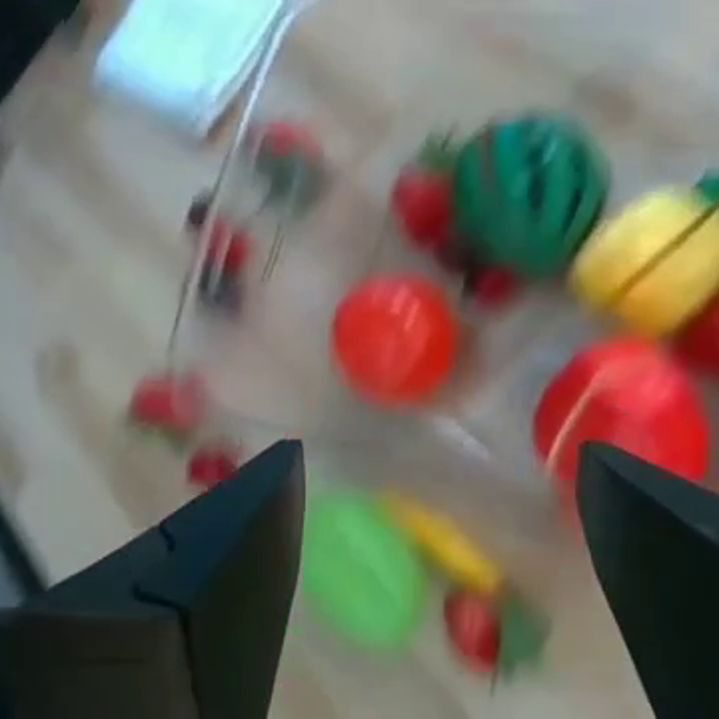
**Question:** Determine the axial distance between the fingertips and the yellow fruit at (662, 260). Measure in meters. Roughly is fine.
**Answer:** 0.13 meters.

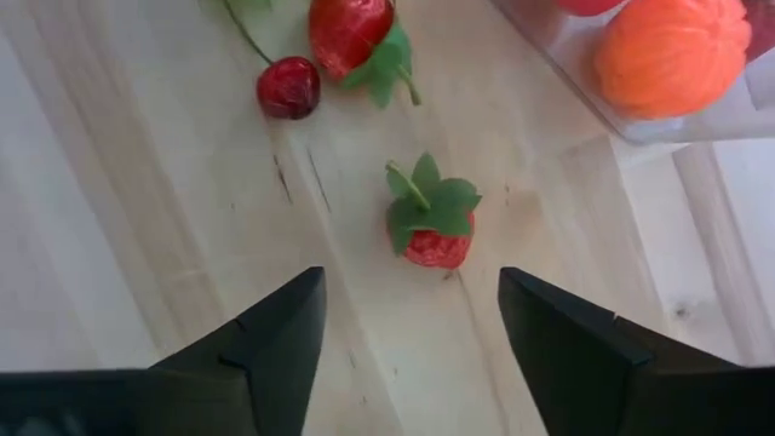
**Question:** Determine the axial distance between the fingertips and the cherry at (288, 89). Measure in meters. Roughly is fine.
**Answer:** 0.04 meters.

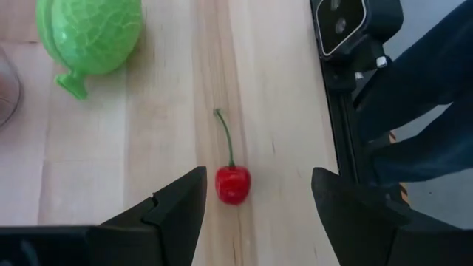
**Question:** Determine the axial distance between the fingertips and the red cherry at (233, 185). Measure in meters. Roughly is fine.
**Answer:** 0.03 meters.

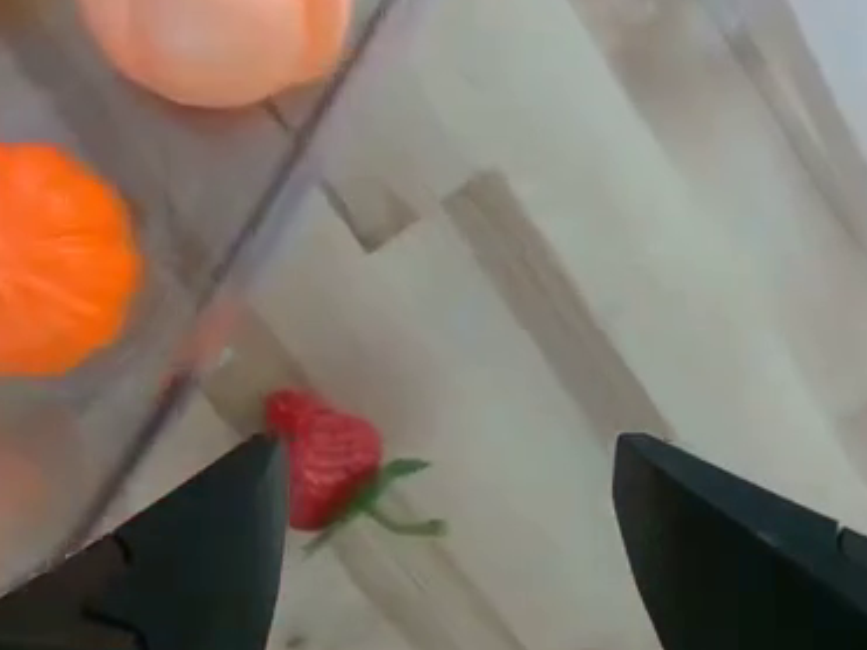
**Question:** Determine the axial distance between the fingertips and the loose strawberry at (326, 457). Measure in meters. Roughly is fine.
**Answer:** 0.06 meters.

